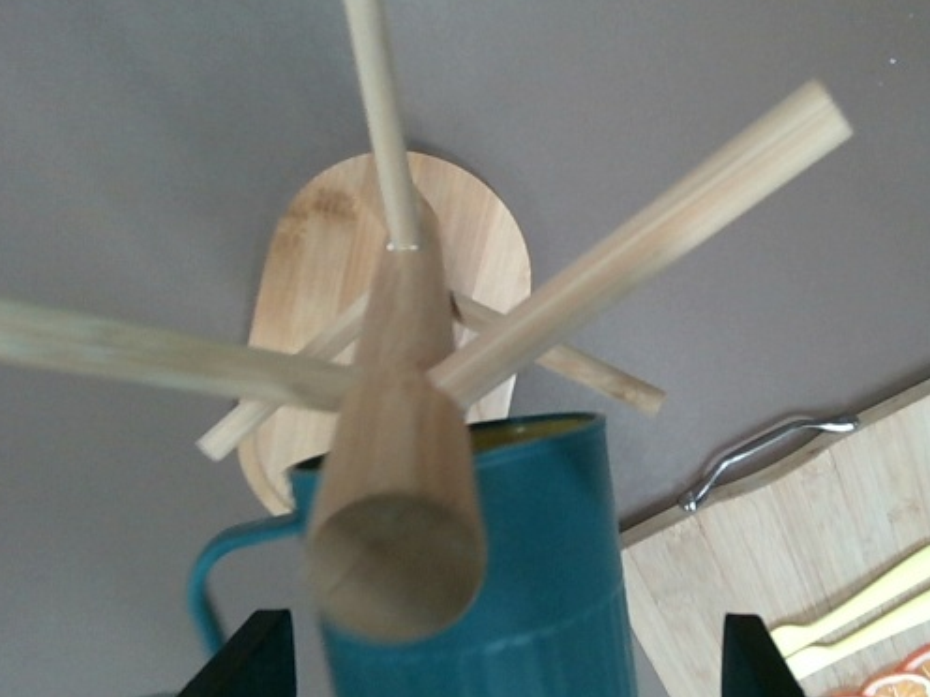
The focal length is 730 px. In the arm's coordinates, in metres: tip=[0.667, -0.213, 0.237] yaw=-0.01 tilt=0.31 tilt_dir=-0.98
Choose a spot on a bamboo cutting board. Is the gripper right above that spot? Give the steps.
Bamboo cutting board: at (795, 536)
Where the gripper would land: (507, 655)
Gap right in the picture ≈ 0.202 m
Gap up in the picture ≈ -0.131 m, ignoring height (the point only appears above the landing spot because of the viewpoint)
Picture right, in the arm's axes = (cos(yaw), sin(yaw)) = (cos(-0.01), sin(-0.01)) = (1.000, -0.010)
Picture up, in the arm's axes = (-sin(yaw), cos(yaw)) = (0.010, 1.000)
Move = gap right × picture right + gap up × picture up = 0.202 × (1.000, -0.010) + (-0.131) × (0.010, 1.000) = (0.201, -0.133) m
Target = tip + move = (0.667, -0.213) + (0.201, -0.133) = (0.868, -0.346) m
Distance to move = √(0.201² + (-0.133)²) = 0.241 m
Lined up (within 0.02 m)? 0.241 ≥ 0.02, so no
